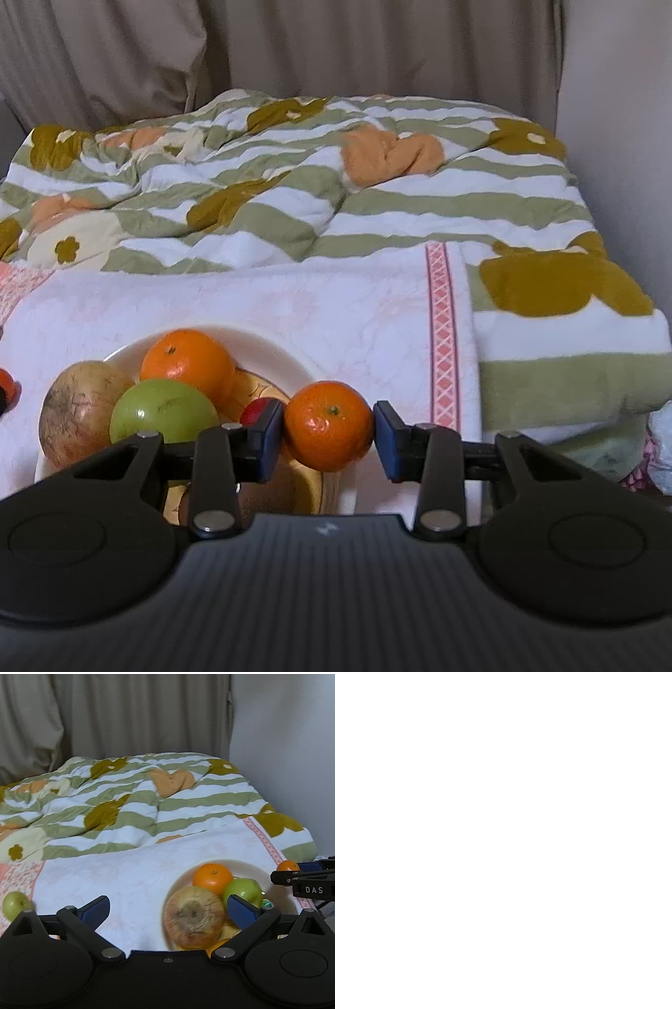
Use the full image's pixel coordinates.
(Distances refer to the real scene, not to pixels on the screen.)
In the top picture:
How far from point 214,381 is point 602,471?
543 mm

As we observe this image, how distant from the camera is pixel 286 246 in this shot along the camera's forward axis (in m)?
0.599

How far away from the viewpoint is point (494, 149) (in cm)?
74.5

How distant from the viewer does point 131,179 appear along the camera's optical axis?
2.750 feet

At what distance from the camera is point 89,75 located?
38.06 inches

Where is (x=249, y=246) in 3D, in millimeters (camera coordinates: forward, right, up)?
(570, -132, 136)

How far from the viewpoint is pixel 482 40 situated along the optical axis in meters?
0.912

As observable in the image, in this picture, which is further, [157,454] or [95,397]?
[95,397]

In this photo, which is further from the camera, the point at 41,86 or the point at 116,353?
the point at 41,86

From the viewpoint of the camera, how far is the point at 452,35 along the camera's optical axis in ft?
3.012

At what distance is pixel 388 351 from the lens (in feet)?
0.837

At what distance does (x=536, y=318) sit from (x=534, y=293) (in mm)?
35

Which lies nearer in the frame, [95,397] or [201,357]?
[95,397]

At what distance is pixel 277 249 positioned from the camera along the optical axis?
0.590 meters

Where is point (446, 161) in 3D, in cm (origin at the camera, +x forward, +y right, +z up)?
(72.8, 23.4, 36.3)

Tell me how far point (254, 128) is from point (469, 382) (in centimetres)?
98.3

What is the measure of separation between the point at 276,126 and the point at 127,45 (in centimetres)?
71.0
